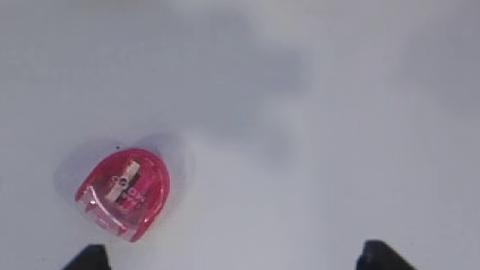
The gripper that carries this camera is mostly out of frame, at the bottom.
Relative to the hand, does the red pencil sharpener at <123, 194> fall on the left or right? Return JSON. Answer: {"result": "left"}
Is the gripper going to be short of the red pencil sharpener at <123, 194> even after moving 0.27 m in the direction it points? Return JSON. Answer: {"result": false}
